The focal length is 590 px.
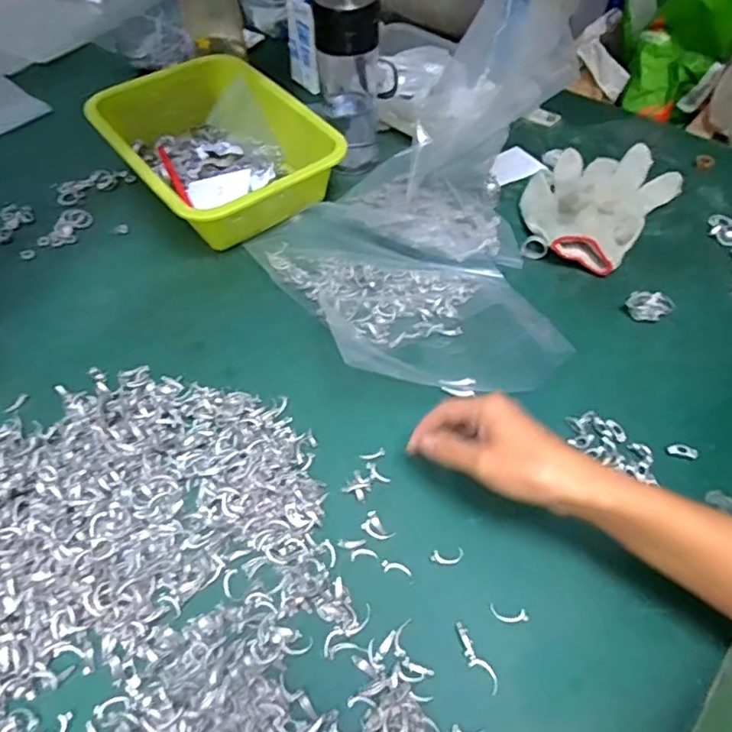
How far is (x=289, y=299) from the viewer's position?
1.881 ft

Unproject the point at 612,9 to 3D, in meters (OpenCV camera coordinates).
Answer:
(0.672, -0.972, 1.609)

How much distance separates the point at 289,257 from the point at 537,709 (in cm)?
44.2

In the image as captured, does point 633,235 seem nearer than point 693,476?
No

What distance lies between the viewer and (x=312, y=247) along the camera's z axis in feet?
2.004

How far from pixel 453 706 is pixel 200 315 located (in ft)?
1.296

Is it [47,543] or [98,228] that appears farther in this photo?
[98,228]

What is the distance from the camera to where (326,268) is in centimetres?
59.4

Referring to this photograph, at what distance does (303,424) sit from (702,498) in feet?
1.028

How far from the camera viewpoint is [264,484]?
0.448 metres

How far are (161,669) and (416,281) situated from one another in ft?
1.264

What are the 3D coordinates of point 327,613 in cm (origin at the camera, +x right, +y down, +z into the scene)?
(-2.6, 16.7, 39.9)

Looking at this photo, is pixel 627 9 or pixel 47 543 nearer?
pixel 47 543

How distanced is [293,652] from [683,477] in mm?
317

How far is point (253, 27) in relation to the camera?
0.919 m

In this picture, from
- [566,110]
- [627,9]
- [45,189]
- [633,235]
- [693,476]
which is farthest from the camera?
[627,9]

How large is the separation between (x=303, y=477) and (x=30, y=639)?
207 millimetres

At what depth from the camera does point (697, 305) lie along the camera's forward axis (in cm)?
56.5

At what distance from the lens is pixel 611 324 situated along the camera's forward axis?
1.819ft

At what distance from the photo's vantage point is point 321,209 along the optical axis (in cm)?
63.5

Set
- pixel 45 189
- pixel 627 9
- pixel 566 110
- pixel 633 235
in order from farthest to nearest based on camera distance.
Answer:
pixel 627 9 → pixel 566 110 → pixel 45 189 → pixel 633 235

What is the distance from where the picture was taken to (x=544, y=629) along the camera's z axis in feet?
1.286

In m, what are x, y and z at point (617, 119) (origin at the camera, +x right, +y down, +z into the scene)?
(0.329, -0.322, 0.772)
